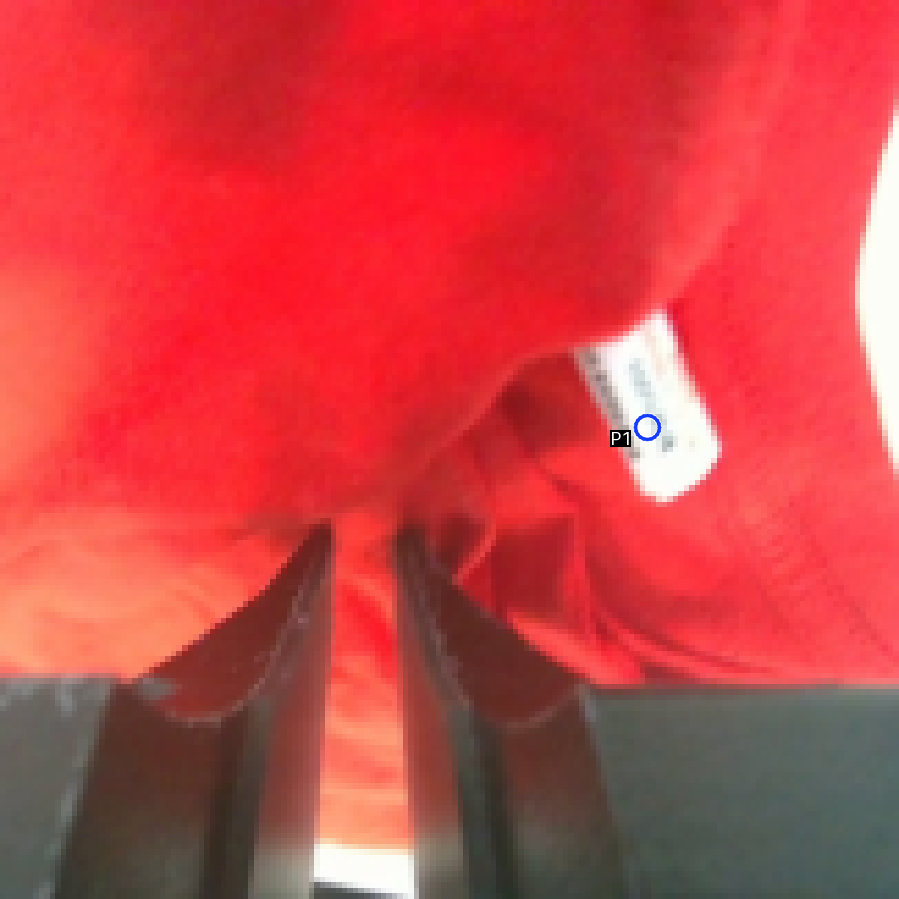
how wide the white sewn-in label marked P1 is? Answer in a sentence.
It measures about 0.6 in.
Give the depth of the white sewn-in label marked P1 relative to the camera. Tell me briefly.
About 4.8 in.
